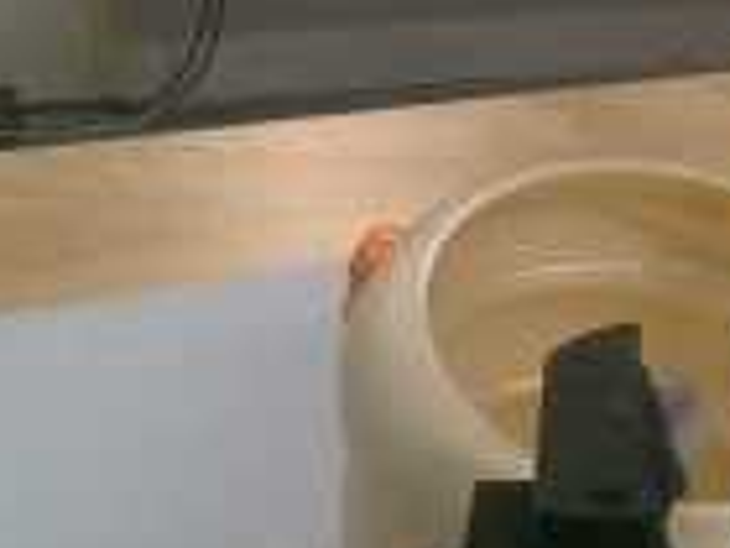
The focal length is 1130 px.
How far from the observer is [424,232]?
0.194 metres

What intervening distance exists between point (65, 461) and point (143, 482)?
2.0cm

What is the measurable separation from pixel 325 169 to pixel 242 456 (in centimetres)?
14.8

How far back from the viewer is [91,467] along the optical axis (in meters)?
0.281

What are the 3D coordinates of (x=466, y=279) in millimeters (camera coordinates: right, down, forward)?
(19, 1, 207)

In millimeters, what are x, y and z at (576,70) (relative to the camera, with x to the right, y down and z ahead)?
(305, -289, 1625)

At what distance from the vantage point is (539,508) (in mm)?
79

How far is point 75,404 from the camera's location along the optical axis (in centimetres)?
29.6

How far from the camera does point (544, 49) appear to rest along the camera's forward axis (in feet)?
5.476

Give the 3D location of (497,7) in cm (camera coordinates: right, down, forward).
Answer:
(20.7, -39.9, 175.1)

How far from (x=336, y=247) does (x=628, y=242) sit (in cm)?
16.4

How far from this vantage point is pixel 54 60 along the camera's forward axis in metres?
1.648

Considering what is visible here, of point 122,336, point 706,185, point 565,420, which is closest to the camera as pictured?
point 565,420

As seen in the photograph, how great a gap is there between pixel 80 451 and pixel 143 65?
136.6 centimetres

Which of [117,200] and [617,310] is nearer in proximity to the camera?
[617,310]

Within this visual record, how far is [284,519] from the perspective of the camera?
0.880 feet

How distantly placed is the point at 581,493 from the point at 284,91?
1502 mm

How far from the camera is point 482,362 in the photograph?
22.5 cm

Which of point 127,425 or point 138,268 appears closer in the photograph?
point 127,425

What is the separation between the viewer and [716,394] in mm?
225

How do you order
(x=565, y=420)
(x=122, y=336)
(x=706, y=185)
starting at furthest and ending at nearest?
(x=122, y=336) > (x=706, y=185) > (x=565, y=420)

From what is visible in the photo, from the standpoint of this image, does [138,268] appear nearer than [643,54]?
Yes

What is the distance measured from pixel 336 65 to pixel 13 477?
1.375 metres
